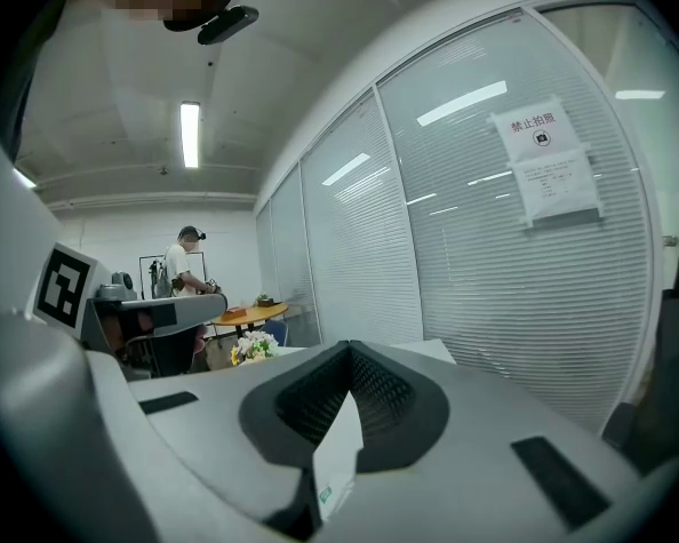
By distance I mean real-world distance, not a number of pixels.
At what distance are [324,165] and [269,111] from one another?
6.601 feet

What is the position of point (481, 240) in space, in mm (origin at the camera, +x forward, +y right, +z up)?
(599, 607, 126)

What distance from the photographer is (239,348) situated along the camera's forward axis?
29.46 inches

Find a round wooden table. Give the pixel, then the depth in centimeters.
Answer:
(249, 311), 228.0 centimeters

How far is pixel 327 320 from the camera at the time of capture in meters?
1.714

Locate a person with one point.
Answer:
(183,265)

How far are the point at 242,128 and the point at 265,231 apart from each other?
1964mm

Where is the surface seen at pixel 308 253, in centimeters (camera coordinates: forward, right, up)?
(183.2, -33.8, 19.5)

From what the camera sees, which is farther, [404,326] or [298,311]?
[298,311]

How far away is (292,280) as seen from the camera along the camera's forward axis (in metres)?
2.299

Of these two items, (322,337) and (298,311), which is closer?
(322,337)

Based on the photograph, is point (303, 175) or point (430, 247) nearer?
point (430, 247)

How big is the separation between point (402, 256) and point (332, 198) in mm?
812

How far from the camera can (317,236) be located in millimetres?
1652

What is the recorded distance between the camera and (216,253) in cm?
334.0

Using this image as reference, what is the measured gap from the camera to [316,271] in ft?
5.753

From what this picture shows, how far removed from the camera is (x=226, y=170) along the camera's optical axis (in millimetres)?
3202

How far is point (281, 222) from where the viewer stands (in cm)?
238.2

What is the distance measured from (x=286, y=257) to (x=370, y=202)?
164.1 centimetres
